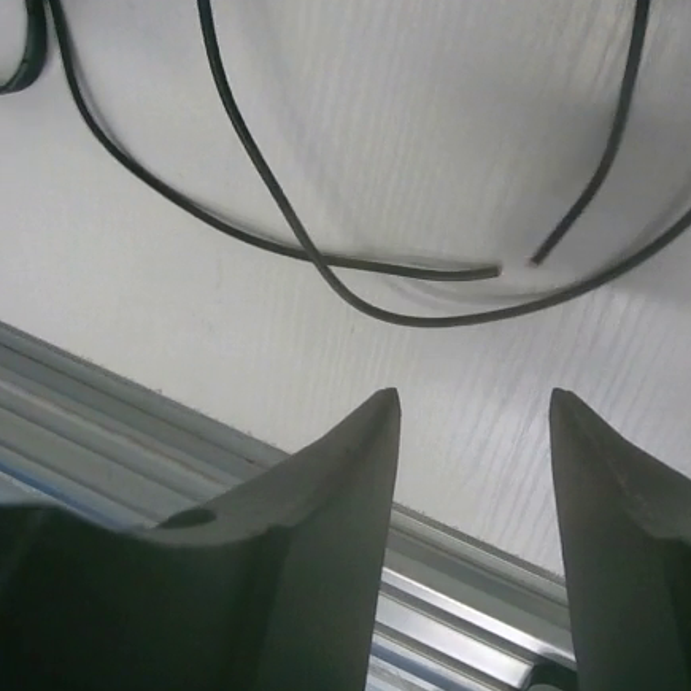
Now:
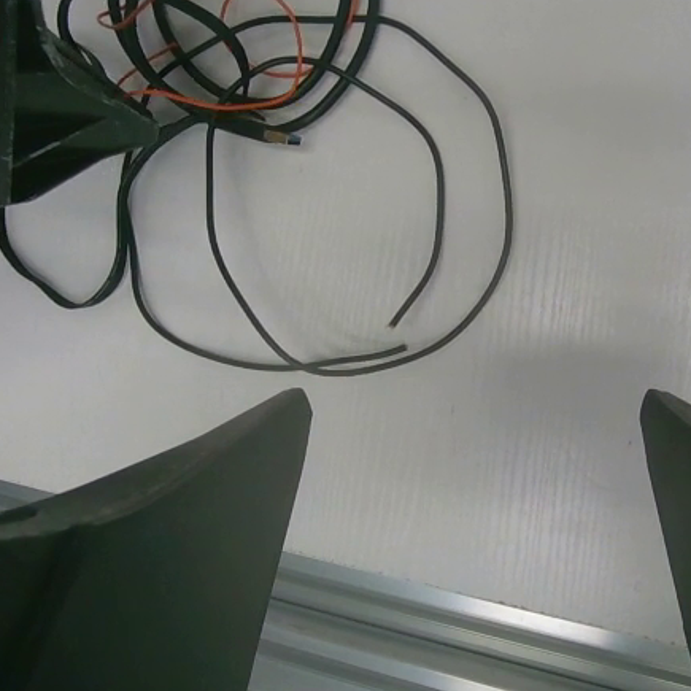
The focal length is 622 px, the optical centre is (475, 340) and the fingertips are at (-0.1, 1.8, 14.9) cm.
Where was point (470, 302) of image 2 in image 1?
[625, 246]
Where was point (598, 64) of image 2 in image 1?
out of view
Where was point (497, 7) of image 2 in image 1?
out of view
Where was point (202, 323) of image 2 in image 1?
[181, 156]
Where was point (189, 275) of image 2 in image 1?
[156, 73]
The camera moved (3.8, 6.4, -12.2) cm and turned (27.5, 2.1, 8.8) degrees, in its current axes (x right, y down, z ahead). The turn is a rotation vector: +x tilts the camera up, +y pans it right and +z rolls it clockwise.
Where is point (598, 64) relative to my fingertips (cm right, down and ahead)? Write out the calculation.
Match in image 1: out of view, so can't triangulate
Depth ≈ 27.2 cm
Right of the camera = (x - centre x) · depth / focal length = (598 - 475) · 27.2 / 622 = 5.4 cm
Down from the camera = (y - centre y) · depth / focal length = (64 - 340) · 27.2 / 622 = -12.1 cm
Offset = (right, down, depth) - fingertips = (5.4, -12.1, 27.2) - (-0.1, 1.8, 14.9) = (5.5, -13.9, 12.3) cm
Is that point where the fingertips would close? no
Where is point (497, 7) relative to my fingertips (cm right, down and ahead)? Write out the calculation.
Match in image 1: out of view, so can't triangulate
Depth ≈ 28.2 cm
Right of the camera ≈ 1.0 cm
Down from the camera ≈ -15.3 cm
Offset = (right, down, depth) - fingertips = (1.0, -15.3, 28.2) - (-0.1, 1.8, 14.9) = (1.1, -17.1, 13.3) cm
Is that point where the fingertips would close? no
